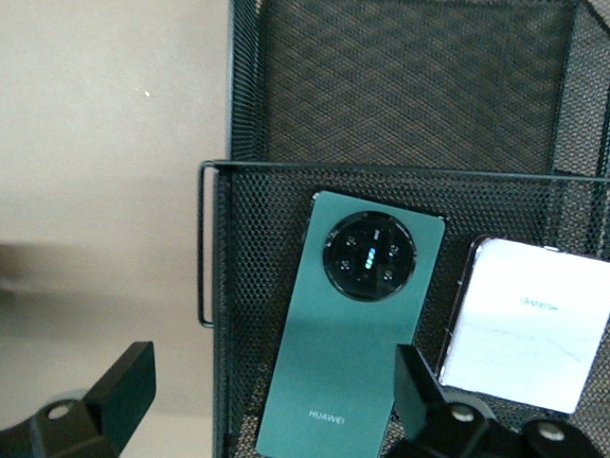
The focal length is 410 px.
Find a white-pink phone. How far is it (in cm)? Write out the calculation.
Pixel: (531, 323)
Endpoints: (512, 400), (548, 250)
Span in the image = √((548 - 512)² + (400 - 250)²) = 154 px
Physical span ≈ 8.4 cm
Depth = focal length · physical span / span in the image = 410 · 8.4 / 154 = 22.4 cm
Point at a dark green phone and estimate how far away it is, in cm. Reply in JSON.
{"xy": [345, 342], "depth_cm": 21.7}
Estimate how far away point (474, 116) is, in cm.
33.4
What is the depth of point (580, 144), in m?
0.305
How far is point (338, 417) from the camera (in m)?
0.222
